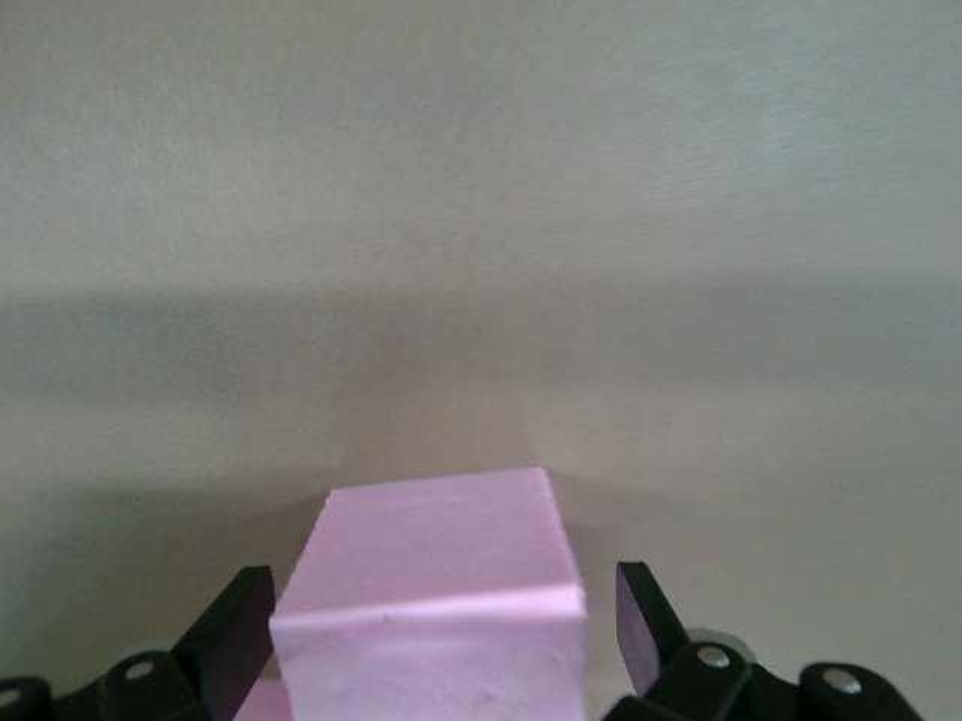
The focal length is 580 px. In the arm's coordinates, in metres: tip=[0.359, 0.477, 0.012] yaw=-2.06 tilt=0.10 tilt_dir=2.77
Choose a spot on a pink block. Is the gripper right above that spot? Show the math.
Pink block: pixel (432, 603)
Going straight down, the gripper lands at: (446, 574)
Offset right in the image: about 0.000 m
Offset up in the image: about 0.021 m (as if seen from straight overhead; perspective puts the point's pixel below the landing spot)
Image right, in the arm's axes = (cos(yaw), sin(yaw)) = (cos(-2.06), sin(-2.06)) = (-0.470, -0.883)
Image up, in the arm's axes = (-sin(yaw), cos(yaw)) = (0.883, -0.470)
Move = offset right * image right + offset up * image up = 0.000 * (-0.470, -0.883) + 0.021 * (0.883, -0.470) = (0.019, -0.010) m
Target = tip + move = (0.359, 0.477) + (0.019, -0.010) = (0.378, 0.467) m
Length of the move = sqrt(0.019^2 + (-0.010)^2) = 0.021 m
Lined up (within 0.02 m)? 0.021 >= 0.02, so no
